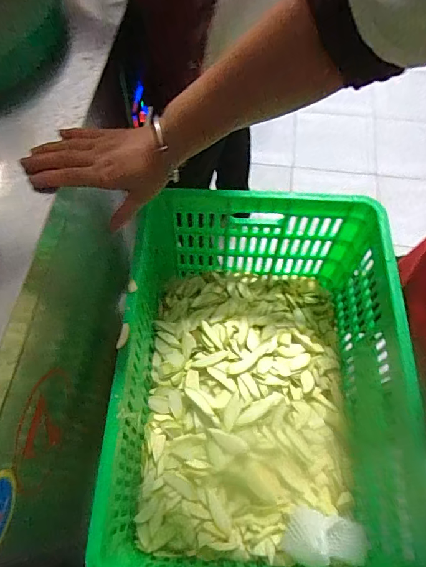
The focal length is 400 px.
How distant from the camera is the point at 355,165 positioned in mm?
1542

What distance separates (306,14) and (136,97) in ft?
1.513

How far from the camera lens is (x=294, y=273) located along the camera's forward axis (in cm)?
88.1

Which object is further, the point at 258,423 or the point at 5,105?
the point at 258,423

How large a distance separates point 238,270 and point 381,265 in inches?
11.72

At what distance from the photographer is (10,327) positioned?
36.5cm

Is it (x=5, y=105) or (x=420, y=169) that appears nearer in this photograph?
(x=5, y=105)

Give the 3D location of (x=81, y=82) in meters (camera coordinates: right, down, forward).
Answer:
(-0.166, -0.250, 0.516)

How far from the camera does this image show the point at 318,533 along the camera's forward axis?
576mm

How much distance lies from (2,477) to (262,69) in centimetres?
45.8

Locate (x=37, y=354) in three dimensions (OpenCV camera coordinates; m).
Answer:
(-0.276, 0.113, 0.606)

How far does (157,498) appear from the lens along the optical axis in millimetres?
649

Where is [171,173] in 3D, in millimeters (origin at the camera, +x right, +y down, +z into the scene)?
(-46, -118, 445)

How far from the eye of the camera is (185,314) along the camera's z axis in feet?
2.716

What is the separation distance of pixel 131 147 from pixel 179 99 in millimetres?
67

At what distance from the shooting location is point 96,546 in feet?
1.435

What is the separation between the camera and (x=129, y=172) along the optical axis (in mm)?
429

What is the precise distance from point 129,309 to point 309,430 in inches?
15.04

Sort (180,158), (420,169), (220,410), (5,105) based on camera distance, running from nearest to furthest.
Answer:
1. (180,158)
2. (5,105)
3. (220,410)
4. (420,169)

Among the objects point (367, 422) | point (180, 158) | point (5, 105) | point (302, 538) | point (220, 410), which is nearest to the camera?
point (180, 158)

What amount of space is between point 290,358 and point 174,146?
0.492 m

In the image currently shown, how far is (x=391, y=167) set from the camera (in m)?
1.553

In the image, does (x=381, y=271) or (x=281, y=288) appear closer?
(x=381, y=271)
